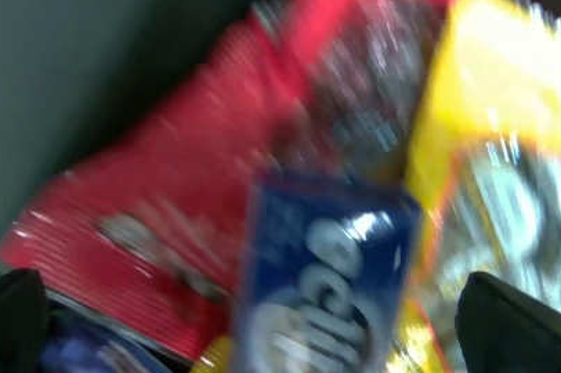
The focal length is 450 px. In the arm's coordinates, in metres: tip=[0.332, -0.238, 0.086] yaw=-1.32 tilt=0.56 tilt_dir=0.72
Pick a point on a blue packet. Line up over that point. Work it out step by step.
Blue packet: pixel (321, 274)
Where the gripper would land: (259, 277)
Offset right in the picture ≈ 0.015 m
Offset up in the picture ≈ 0.001 m
Picture right, in the arm's axes = (cos(yaw), sin(yaw)) = (cos(-1.32), sin(-1.32)) = (0.248, -0.969)
Picture up, in the arm's axes = (-sin(yaw), cos(yaw)) = (0.969, 0.248)
Move = offset right · picture right + offset up · picture up = 0.015 · (0.248, -0.969) + 0.001 · (0.969, 0.248) = (0.005, -0.014) m
Goal = tip + move = (0.332, -0.238) + (0.005, -0.014) = (0.337, -0.252) m
Length of the move = √(0.005² + (-0.014)²) = 0.015 m
Already lined up (within 0.02 m)? 0.015 < 0.02, so yes
